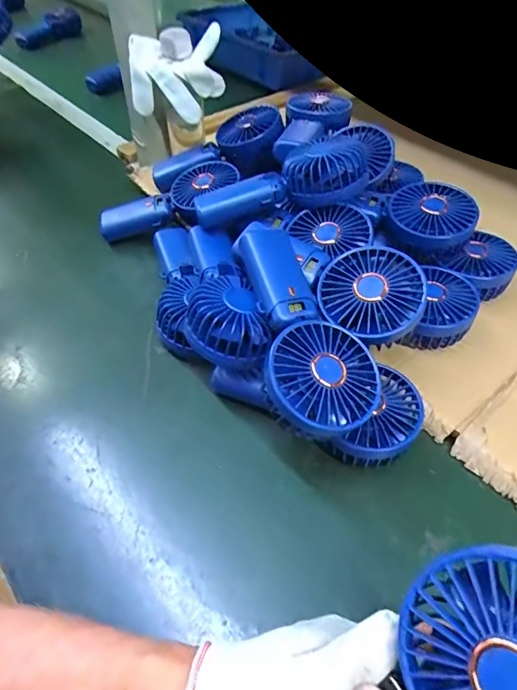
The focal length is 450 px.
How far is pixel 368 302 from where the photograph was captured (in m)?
0.362

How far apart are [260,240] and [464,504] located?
0.275 meters

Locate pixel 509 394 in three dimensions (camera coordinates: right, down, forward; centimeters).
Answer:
(22.8, 4.5, 40.7)

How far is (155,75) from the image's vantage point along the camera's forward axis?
0.523 metres

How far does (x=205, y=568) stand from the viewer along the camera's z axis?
1.069 feet

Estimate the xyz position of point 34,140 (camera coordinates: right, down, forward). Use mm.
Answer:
(-370, -337, 737)

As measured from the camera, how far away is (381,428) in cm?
35.5

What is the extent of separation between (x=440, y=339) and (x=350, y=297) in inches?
4.18

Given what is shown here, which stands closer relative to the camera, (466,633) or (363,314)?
(466,633)

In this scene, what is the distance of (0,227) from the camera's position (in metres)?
0.733

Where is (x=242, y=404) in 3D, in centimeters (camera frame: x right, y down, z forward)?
(-1.5, 5.7, 43.4)

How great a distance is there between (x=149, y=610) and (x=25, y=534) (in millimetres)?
113

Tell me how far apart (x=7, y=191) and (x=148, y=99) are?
12.61 inches

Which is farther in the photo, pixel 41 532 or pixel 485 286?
pixel 485 286

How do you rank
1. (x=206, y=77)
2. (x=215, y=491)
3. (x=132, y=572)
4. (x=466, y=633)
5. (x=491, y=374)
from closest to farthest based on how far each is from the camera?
(x=466, y=633) < (x=132, y=572) < (x=215, y=491) < (x=491, y=374) < (x=206, y=77)

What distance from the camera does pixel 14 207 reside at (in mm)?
757

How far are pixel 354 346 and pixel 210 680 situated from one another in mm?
229

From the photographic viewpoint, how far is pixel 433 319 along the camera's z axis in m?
0.411

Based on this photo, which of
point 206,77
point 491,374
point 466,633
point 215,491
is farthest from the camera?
point 206,77

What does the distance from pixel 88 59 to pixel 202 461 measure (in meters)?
1.294

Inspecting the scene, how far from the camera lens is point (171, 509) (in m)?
0.352

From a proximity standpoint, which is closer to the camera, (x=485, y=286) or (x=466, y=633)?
(x=466, y=633)

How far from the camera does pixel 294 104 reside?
591mm
